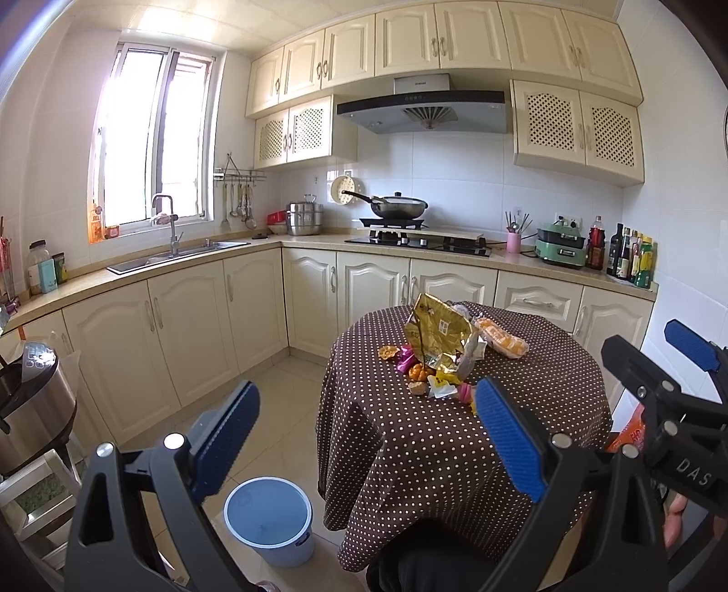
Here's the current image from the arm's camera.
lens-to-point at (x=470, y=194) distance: 152.0 cm
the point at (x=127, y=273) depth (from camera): 83.3 cm
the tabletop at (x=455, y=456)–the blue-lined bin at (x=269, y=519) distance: 75.6 cm
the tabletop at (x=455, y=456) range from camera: 28.9 cm
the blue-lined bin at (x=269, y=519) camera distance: 66.1 cm
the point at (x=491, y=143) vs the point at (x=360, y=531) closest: The point at (x=360, y=531)
